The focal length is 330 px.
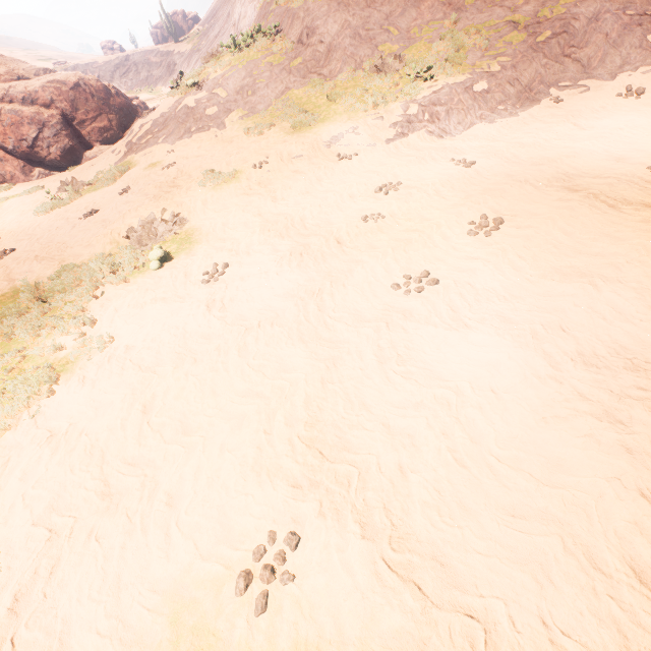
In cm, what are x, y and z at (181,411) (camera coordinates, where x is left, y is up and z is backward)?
(183, -110, -415)

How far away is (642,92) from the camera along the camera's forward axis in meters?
9.69

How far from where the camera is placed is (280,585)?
105 inches

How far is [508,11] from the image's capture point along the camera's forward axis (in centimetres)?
1142

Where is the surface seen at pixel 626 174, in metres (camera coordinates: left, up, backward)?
(-6.33, 3.18, -6.86)

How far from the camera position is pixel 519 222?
20.0 feet

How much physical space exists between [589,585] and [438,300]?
3.38m

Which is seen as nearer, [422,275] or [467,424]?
[467,424]

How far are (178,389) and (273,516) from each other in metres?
2.20

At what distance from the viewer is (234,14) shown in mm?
32062

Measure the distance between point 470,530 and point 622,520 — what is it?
1169mm

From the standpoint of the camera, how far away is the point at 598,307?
4.29 meters

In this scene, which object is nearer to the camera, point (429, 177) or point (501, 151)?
point (429, 177)

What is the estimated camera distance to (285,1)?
13414 mm

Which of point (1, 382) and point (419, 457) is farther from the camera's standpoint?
point (1, 382)

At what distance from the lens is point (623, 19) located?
10.6 metres

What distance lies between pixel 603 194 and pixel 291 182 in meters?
6.88

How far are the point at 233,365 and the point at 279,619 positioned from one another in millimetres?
2828

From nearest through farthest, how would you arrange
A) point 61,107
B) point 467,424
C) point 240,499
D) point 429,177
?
point 240,499, point 467,424, point 429,177, point 61,107

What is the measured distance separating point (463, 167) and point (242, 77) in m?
9.70

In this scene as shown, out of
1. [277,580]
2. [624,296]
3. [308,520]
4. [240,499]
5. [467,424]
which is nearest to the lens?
[277,580]

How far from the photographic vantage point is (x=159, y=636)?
2564mm

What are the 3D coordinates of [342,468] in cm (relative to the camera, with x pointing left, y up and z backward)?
(-17, -143, -327)
